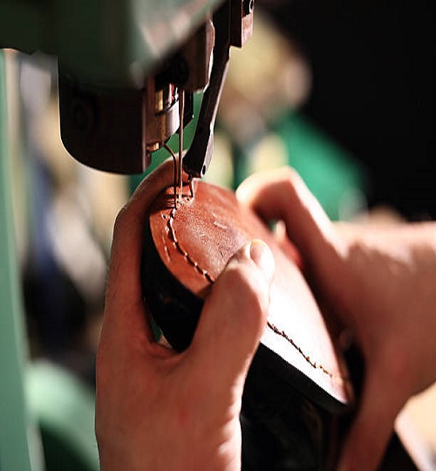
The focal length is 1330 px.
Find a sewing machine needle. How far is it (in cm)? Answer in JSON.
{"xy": [180, 139], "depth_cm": 58.3}
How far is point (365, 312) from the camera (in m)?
0.740
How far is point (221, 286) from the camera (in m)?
0.538
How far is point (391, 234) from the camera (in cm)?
77.9
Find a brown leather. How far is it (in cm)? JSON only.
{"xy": [210, 253], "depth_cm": 57.7}
